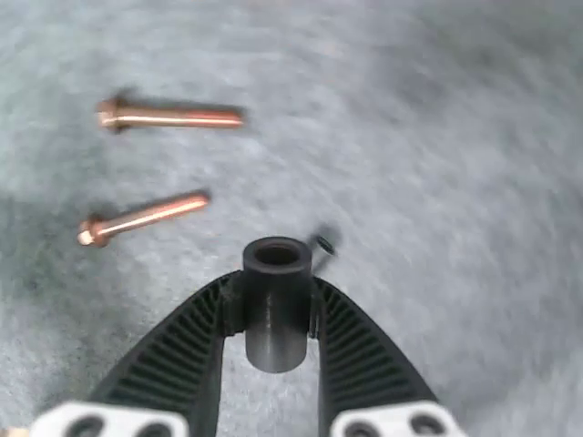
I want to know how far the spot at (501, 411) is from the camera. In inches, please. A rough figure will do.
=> The depth is 11 inches.
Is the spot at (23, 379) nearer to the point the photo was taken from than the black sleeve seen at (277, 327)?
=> No.
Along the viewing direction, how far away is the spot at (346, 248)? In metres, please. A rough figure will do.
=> Estimated at 0.24 metres.
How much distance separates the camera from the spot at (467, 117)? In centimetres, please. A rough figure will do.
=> 22 centimetres from the camera.
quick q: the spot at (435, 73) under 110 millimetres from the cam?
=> No.
